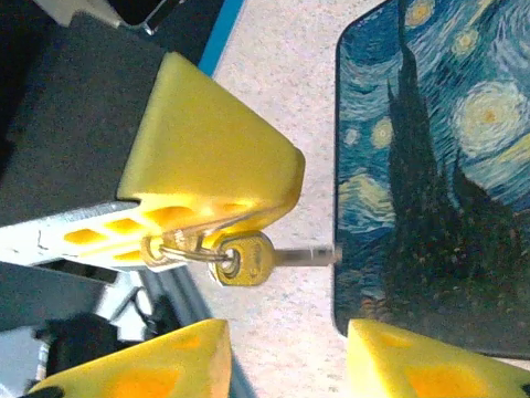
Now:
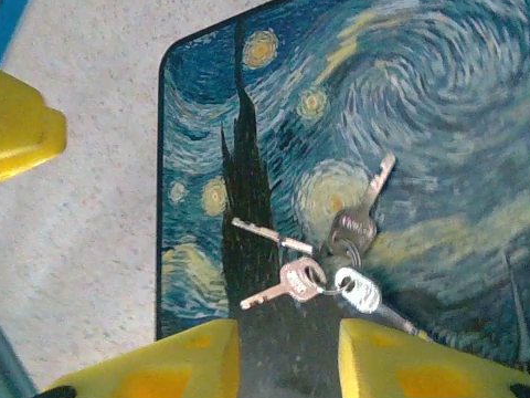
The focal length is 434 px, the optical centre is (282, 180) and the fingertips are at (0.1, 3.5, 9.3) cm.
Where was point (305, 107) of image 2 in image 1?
[459, 46]
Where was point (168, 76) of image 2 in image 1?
[343, 51]
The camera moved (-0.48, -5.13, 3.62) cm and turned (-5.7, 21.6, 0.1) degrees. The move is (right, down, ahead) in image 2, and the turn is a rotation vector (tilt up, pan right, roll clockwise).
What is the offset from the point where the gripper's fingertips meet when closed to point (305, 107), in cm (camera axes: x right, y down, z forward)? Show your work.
Match in image 1: (459, 46)
Lens distortion: small
Without the rotation = (459, 46) rotated by (5.7, -21.6, -0.1) degrees = (289, 9)
Disparity in y = 9 - 107 = -98 px
Pixels from centre = 9 - 180 = -171 px
Depth = (focal length * move down - pixels from centre * move ahead) / disparity = (434 * (-5.13) - (-171) * 3.62) / (-98) = (-2226.42 - (-619.02)) / (-98) = -1607.4 / (-98) = 16.4 cm
Right of the camera = (x - centre x) * depth / focal length = (305 - 282) * 16.4 / 434 = 0.9 cm
Down from the camera = (y - centre y) * depth / focal length = (107 - 180) * 16.4 / 434 = -2.8 cm
Offset = (right, down, depth) - fingertips = (0.9, -2.8, 16.4) - (0.1, 3.5, 9.3) = (0.8, -6.3, 7.1) cm
If I closed now, would that point be between the fingertips? no
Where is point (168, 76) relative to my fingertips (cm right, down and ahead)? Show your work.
Match in image 1: (343, 51)
Lens distortion: small
Without the rotation = (343, 51) rotated by (5.7, -21.6, -0.1) degrees = (176, -1)
Disparity in y = -1 - 76 = -77 px
Pixels from centre = -1 - 180 = -181 px
Depth = (focal length * move down - pixels from centre * move ahead) / disparity = (434 * (-5.13) - (-181) * 3.62) / (-77) = (-2226.42 - (-655.22)) / (-77) = -1571.2 / (-77) = 20.4 cm
Right of the camera = (x - centre x) * depth / focal length = (168 - 282) * 20.4 / 434 = -5.4 cm
Down from the camera = (y - centre y) * depth / focal length = (76 - 180) * 20.4 / 434 = -4.9 cm
Offset = (right, down, depth) - fingertips = (-5.4, -4.9, 20.4) - (0.1, 3.5, 9.3) = (-5.5, -8.4, 11.1) cm
If I closed now, would that point be between the fingertips? no
